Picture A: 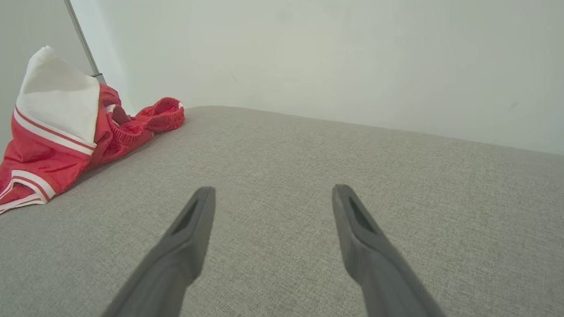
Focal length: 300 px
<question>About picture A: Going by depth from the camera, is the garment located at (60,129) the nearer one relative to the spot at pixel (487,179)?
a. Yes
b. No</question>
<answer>b. No</answer>
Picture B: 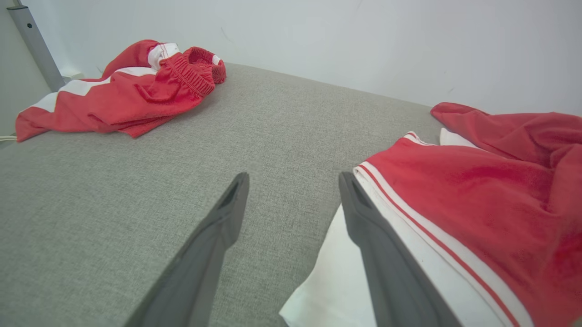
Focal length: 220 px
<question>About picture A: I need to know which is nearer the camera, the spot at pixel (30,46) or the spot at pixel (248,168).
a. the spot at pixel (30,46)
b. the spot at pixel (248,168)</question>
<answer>b. the spot at pixel (248,168)</answer>
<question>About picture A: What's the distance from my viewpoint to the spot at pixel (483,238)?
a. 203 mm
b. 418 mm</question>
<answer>a. 203 mm</answer>
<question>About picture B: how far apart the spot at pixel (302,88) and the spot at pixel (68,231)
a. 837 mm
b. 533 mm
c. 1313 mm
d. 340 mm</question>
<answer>d. 340 mm</answer>
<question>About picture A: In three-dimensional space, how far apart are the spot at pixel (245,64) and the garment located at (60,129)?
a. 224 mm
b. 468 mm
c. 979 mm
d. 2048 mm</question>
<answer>b. 468 mm</answer>
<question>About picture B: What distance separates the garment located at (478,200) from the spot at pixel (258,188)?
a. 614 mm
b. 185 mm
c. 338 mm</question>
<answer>b. 185 mm</answer>
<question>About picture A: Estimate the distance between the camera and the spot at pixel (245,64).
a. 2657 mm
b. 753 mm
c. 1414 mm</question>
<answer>b. 753 mm</answer>
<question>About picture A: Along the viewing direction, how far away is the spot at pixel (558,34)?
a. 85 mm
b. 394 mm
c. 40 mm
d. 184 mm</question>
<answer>b. 394 mm</answer>
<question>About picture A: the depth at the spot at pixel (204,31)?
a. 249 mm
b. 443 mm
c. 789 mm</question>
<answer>c. 789 mm</answer>
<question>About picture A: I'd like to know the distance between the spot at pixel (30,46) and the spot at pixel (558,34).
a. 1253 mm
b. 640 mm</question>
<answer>a. 1253 mm</answer>
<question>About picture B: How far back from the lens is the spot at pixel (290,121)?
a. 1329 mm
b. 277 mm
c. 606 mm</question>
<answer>b. 277 mm</answer>
